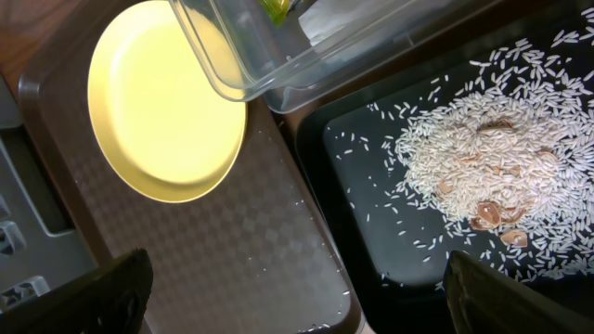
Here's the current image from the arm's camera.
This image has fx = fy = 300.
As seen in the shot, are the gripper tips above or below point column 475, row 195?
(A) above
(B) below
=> B
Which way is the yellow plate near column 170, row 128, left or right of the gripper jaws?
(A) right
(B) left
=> B
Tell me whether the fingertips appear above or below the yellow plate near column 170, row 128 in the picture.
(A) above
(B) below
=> B
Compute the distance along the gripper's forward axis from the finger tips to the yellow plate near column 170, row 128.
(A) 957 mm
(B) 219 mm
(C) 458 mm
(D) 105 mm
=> B
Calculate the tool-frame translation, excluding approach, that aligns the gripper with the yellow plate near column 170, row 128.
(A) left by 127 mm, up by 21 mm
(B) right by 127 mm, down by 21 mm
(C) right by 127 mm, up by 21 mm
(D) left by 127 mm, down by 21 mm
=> D
